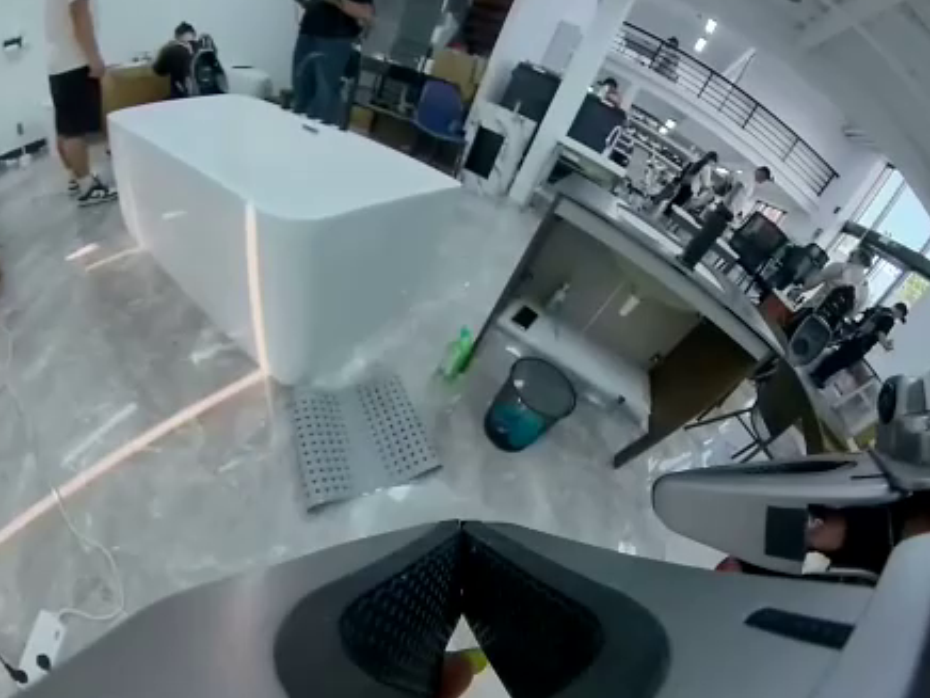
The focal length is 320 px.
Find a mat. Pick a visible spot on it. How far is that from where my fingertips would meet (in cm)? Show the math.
Where the fingertips would meet: pixel (483, 511), depth ~ 11.0 cm
Mat: pixel (359, 438), depth ~ 93.1 cm
Ahead = object depth - fingertip depth = 93.1 - 11.0 = 82.1 cm
Right of the fingertips ~ -31.3 cm
Down from the fingertips ~ 17.2 cm
Total distance = sqrt(ahead**2 + right**2 + down**2) = sqrt(82.1**2 + (-31.3)**2 + 17.2**2) = 89.5 cm
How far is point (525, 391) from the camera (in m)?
1.086
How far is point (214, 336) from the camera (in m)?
0.959
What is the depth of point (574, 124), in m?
2.509
